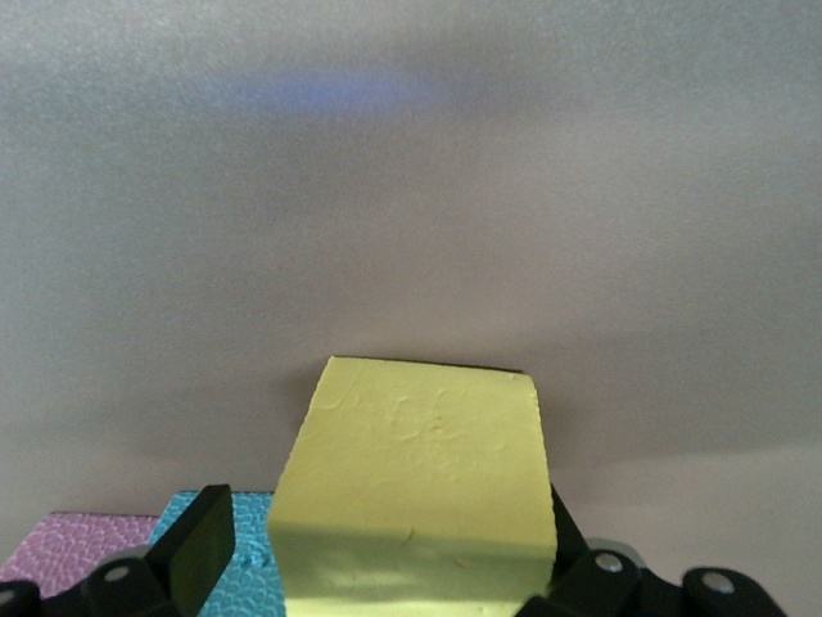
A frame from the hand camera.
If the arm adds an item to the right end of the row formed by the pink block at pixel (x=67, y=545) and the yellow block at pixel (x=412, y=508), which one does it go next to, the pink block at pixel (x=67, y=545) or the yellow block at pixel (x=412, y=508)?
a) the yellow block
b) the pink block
a) the yellow block
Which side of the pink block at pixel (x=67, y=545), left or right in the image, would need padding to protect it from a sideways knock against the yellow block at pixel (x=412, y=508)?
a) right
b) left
a) right
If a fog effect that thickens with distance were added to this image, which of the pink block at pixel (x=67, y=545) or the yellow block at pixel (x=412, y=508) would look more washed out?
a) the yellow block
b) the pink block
b) the pink block
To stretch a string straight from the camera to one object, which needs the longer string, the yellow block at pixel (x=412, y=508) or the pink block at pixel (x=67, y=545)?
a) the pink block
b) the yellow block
a) the pink block
